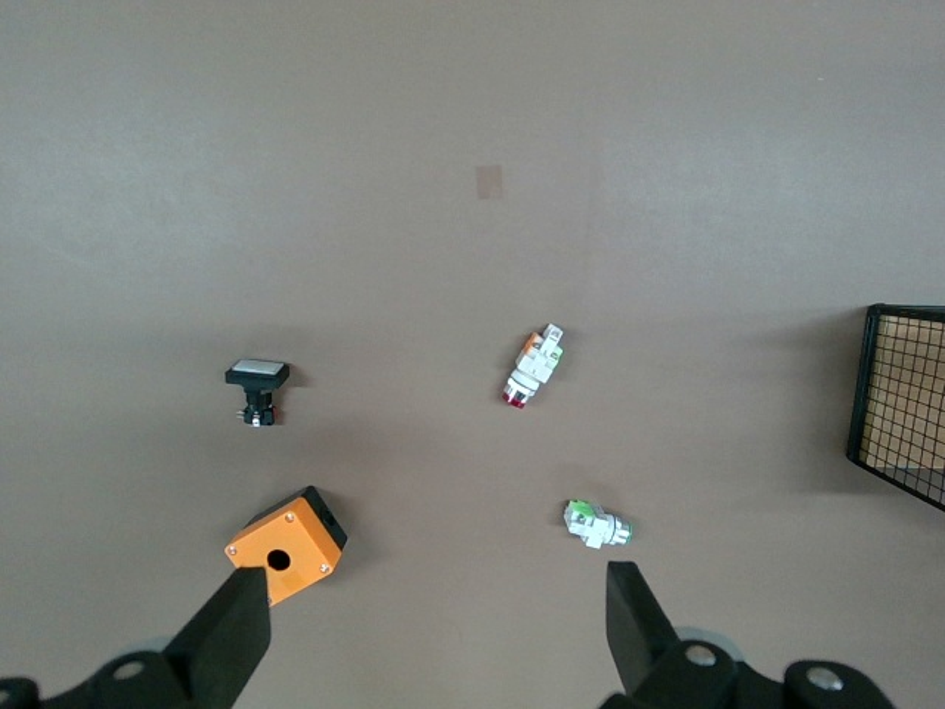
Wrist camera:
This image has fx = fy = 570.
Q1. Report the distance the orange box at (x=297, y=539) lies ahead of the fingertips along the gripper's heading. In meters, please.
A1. 0.345 meters.

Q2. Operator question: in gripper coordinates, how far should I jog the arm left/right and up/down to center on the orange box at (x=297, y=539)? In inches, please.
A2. Left by 6.1 inches, then down by 5.2 inches.

